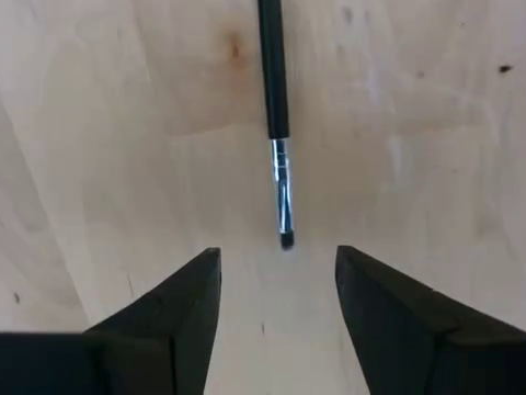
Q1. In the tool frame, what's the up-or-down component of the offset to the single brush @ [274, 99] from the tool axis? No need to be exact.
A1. up by 5 cm

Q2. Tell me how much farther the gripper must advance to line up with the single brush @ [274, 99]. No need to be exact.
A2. about 1 cm

